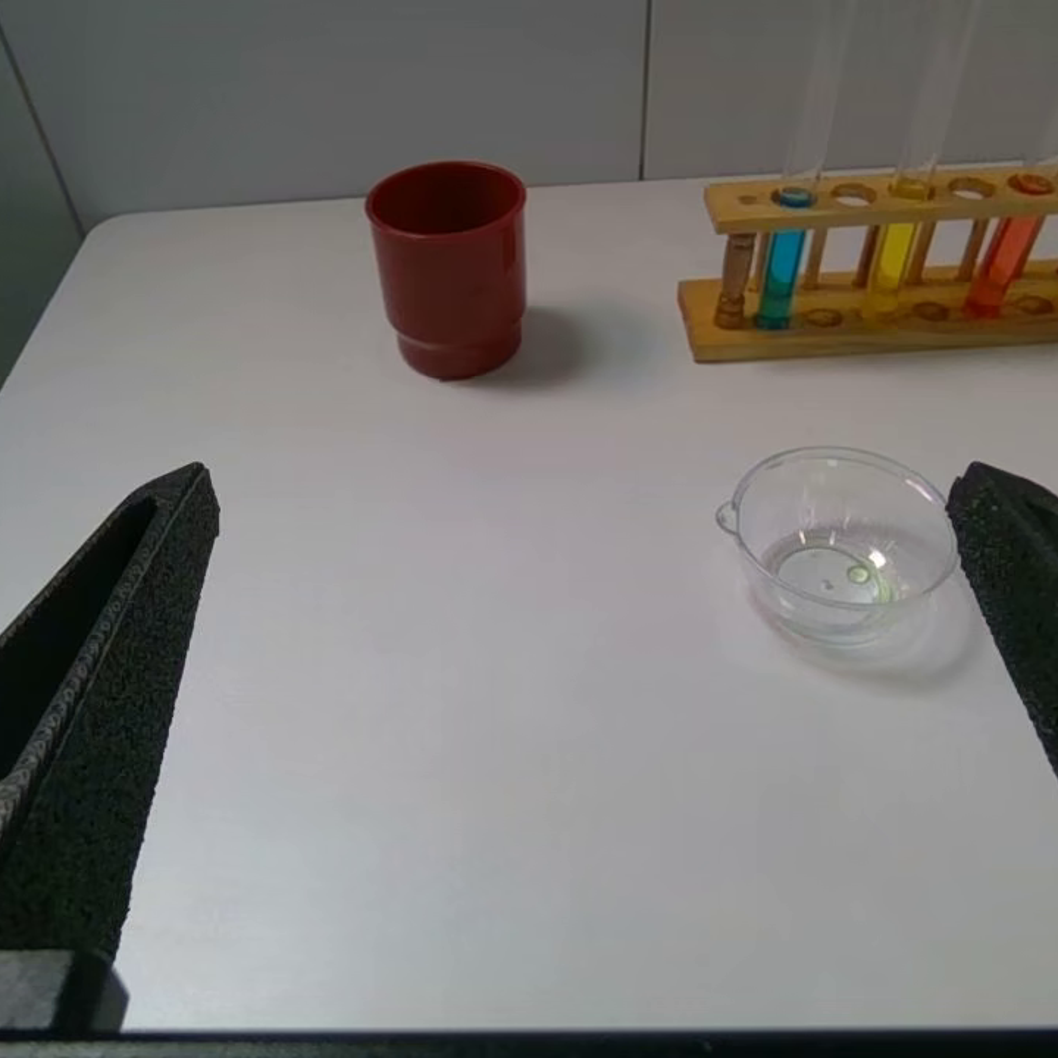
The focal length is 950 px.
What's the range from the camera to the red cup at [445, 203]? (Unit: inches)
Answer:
about 20.4 inches
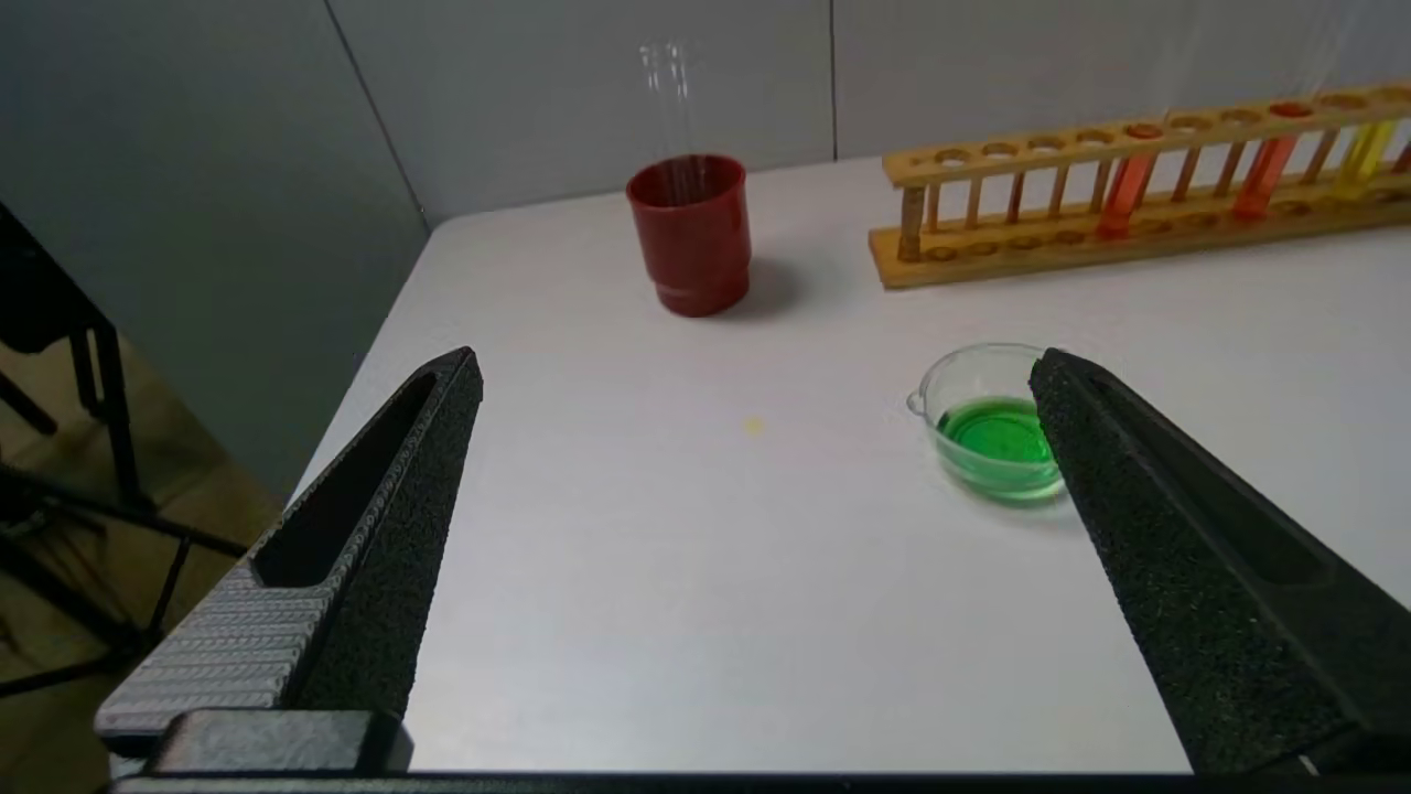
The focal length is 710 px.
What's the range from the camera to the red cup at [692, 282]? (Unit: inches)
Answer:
about 19.3 inches
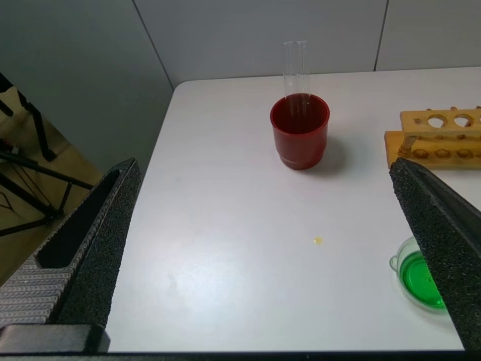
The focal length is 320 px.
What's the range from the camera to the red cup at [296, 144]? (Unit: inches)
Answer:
about 17.6 inches
